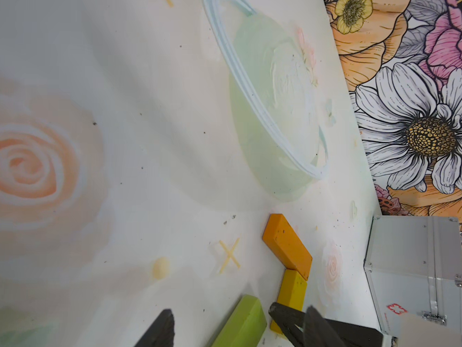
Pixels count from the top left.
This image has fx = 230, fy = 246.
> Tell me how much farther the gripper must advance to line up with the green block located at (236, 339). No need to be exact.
5 centimetres
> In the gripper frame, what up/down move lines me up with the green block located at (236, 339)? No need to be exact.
down by 8 centimetres
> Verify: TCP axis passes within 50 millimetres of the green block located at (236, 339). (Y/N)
N
